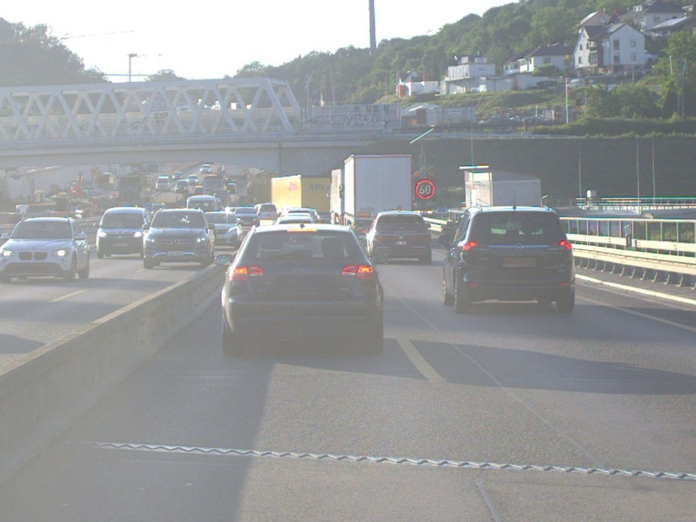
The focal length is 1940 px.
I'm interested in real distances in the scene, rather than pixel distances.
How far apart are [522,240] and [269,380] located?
11296mm

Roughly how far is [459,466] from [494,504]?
4.64 ft

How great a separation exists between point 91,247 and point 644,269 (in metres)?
13.2

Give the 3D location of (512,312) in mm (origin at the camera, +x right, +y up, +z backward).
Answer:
(2460, -764, -29039)

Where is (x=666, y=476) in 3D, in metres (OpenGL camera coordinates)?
(1.82, -1.22, -11.10)

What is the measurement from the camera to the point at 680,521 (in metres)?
9.52

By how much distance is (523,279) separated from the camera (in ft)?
93.1

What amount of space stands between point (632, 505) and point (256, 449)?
10.9ft

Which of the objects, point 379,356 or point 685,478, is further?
point 379,356

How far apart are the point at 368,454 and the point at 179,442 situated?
1.51 metres

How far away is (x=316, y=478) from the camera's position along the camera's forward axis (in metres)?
11.4

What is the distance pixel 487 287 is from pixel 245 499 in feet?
59.0

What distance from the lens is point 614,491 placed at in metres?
10.6

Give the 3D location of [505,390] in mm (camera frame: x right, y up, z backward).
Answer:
(1338, -1097, -16567)

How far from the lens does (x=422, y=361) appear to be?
65.8ft

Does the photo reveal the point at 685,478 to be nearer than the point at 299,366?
Yes

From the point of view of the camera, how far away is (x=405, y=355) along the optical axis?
20.3 m

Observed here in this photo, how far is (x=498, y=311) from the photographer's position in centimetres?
2841

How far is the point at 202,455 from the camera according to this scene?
12.4m

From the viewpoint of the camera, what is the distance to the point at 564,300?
29169 millimetres
